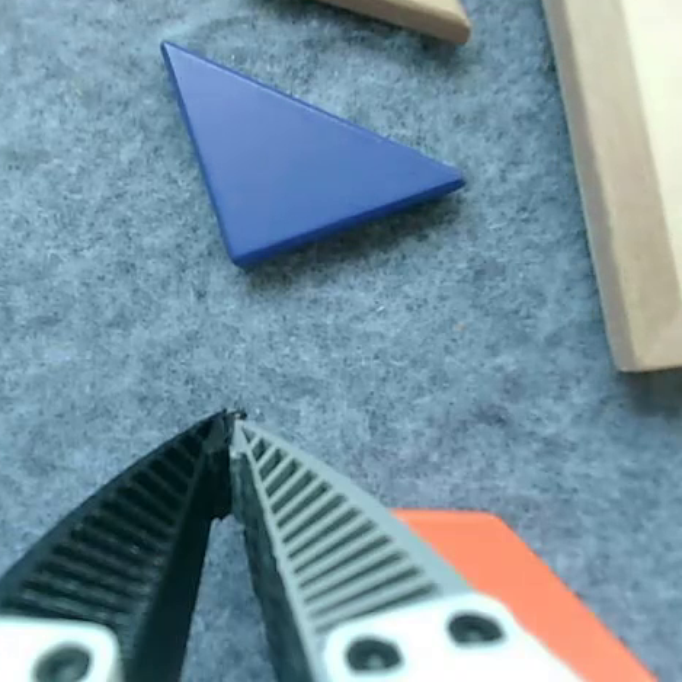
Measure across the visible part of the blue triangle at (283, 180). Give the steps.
Actual span ≈ 3.2 cm
Edge pixels: (246, 265), (315, 108)
Apparent span = sqrt((315 - 246)^2 + (265 - 108)^2) = 171 px
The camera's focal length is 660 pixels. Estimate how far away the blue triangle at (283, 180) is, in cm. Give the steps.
Distance from the camera = focal length * actual span / apparent span = 660 * 3.2 / 171 = 12.4 cm
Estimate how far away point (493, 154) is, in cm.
12.9
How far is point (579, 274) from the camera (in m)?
0.126
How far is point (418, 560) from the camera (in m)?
0.085
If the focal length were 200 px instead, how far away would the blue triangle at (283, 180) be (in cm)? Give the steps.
Distance from the camera = focal length * actual span / apparent span = 200 * 3.2 / 171 = 3.7 cm
